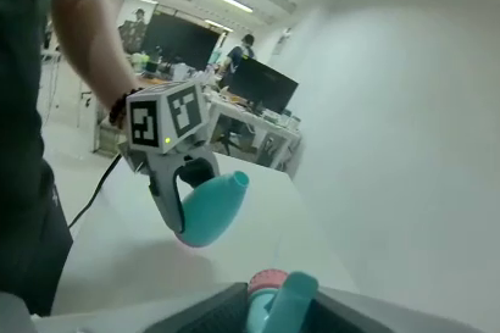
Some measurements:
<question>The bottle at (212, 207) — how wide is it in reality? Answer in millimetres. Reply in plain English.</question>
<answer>From the image, the width of the bottle at (212, 207) is estimated at 70 millimetres.</answer>
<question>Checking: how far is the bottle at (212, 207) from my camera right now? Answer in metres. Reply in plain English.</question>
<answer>Seen from the camera, the bottle at (212, 207) lies at a depth of 0.234 metres.</answer>
